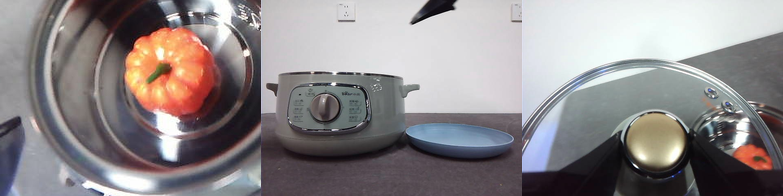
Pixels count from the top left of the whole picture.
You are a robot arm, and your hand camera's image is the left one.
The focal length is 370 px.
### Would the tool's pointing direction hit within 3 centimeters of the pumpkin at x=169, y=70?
Nope

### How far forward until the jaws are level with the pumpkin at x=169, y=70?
Roughly 17 centimeters.

